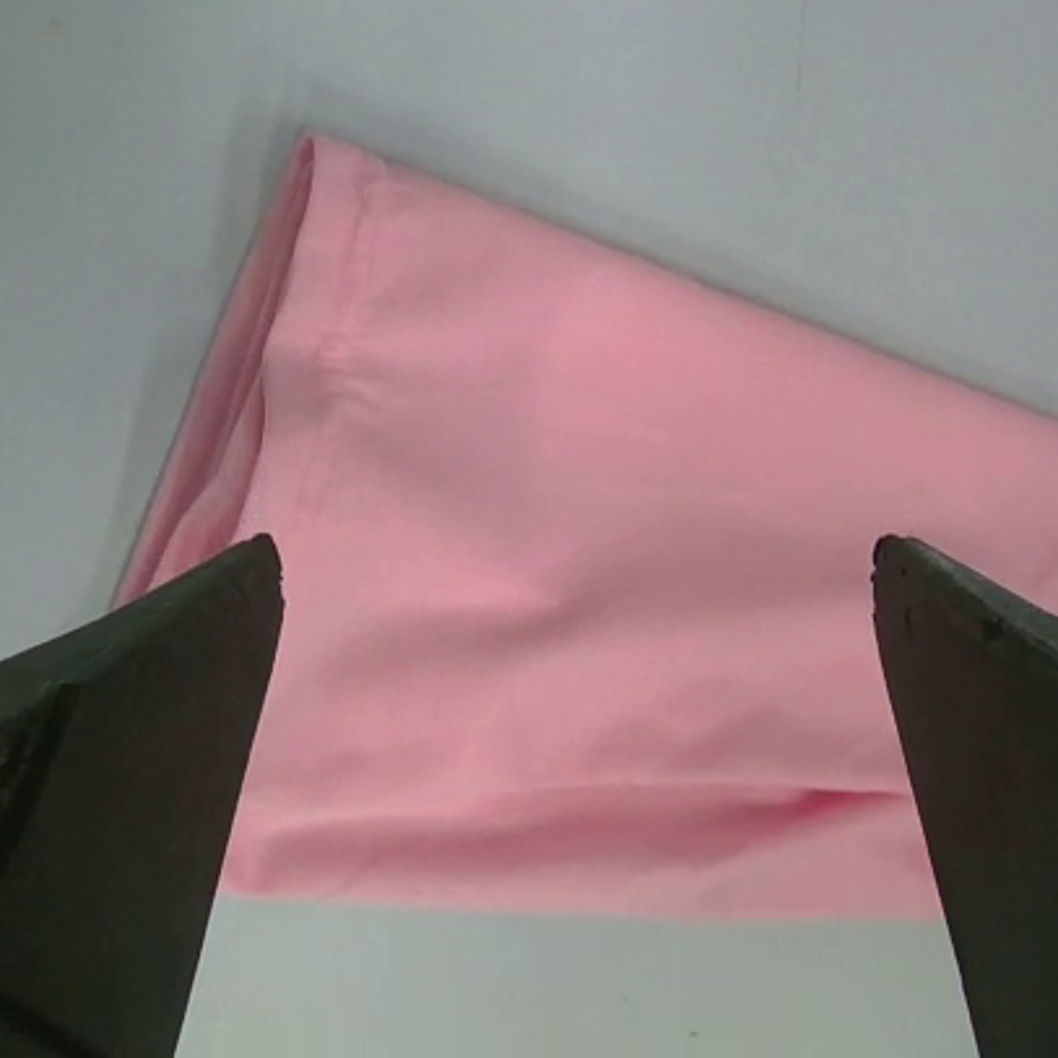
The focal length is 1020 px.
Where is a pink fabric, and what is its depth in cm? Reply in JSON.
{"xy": [578, 497], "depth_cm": 28.5}
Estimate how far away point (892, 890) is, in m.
0.369
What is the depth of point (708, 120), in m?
0.289
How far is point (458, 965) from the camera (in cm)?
29.8
